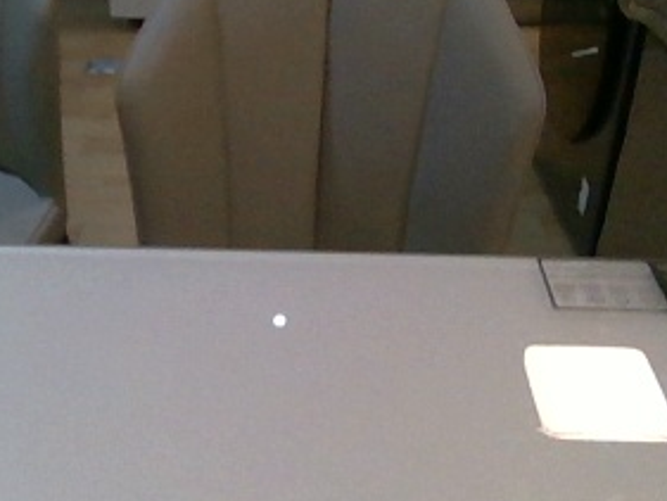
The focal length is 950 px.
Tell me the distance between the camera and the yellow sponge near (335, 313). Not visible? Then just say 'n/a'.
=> n/a
Tell me the distance from the viewpoint to the small label near (634, 286). Not visible? Then just say 'n/a'.
=> Approximately 82.7 cm
